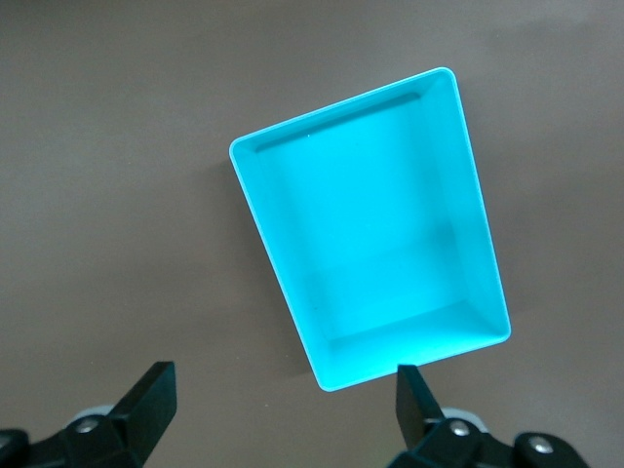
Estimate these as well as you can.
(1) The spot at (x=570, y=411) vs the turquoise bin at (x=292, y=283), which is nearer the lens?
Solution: The turquoise bin at (x=292, y=283)
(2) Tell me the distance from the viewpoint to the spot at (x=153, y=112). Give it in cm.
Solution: 48.1 cm
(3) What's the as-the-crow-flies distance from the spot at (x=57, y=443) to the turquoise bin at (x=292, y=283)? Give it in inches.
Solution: 14.8 in
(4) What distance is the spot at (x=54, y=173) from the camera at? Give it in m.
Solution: 0.499 m
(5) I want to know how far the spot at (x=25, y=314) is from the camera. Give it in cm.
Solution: 54.8 cm
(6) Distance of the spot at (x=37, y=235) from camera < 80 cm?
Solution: Yes
